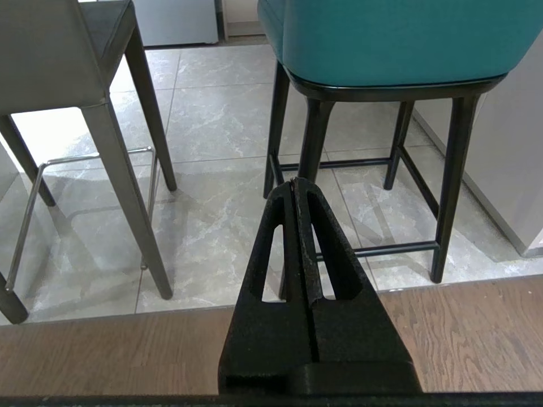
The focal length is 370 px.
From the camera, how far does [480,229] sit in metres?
1.075

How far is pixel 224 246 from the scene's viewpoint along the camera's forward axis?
1.036 meters

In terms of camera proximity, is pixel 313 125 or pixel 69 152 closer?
pixel 313 125

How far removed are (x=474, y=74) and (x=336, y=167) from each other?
57.6 cm

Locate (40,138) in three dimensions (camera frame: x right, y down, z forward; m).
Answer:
(-0.933, -0.261, 1.434)

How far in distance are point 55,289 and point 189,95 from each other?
1086mm

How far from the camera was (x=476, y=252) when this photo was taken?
1014 millimetres

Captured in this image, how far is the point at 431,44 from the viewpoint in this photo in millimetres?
496

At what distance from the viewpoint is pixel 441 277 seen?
3.058 ft

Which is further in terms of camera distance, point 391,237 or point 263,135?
point 263,135

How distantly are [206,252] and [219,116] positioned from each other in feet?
2.465

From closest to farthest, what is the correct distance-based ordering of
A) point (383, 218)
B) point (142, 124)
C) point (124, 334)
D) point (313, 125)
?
point (313, 125), point (124, 334), point (383, 218), point (142, 124)

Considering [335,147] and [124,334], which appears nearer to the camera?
[124,334]

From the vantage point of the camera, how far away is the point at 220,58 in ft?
6.612

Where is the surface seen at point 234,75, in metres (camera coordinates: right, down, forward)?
(-0.192, -0.656, 1.857)

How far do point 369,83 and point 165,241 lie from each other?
0.741 meters

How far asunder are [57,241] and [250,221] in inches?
22.43

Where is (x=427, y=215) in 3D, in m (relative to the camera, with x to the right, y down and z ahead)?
(0.478, 0.037, 1.128)

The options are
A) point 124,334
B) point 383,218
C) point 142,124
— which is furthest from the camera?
point 142,124

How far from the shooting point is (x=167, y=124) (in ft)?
4.997

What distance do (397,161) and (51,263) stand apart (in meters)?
1.042

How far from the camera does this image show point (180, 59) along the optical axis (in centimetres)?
200.5

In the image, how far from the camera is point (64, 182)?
1.232m
